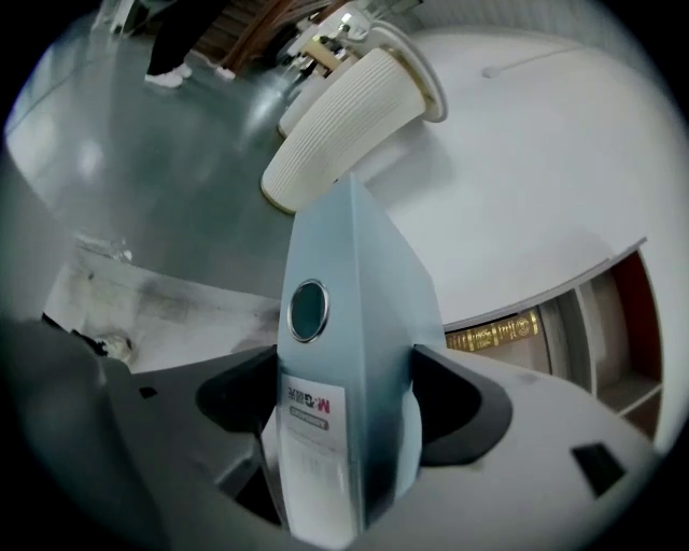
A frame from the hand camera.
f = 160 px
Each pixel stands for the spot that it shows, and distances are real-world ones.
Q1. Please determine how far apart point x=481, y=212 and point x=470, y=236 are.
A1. 91 millimetres

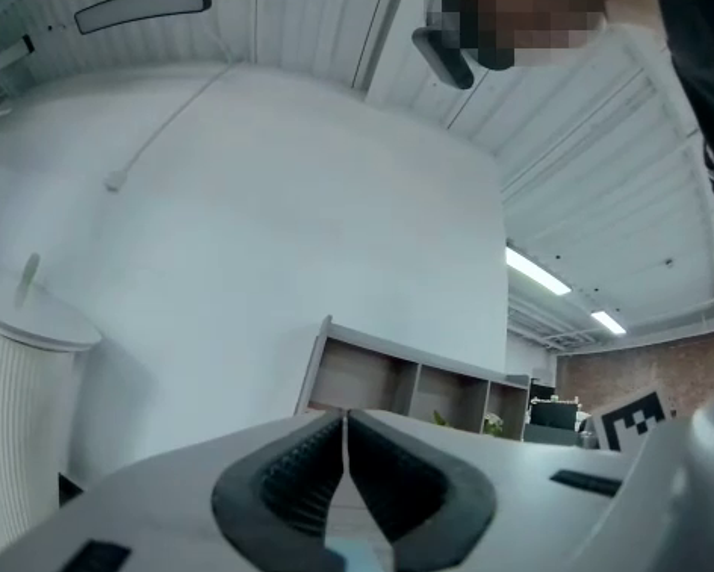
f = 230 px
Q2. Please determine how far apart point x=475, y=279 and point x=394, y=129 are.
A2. 1018 millimetres

